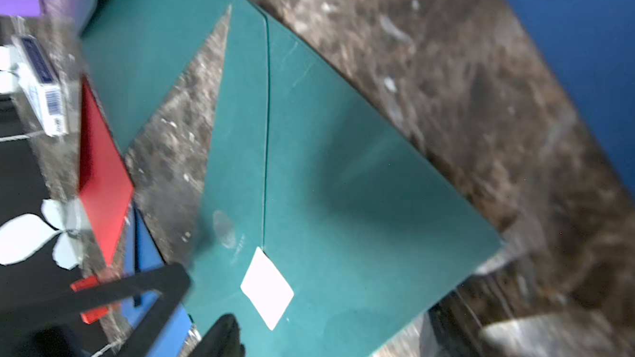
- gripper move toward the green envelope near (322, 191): Left: 0.00 m, up: 0.02 m, forward: 0.03 m
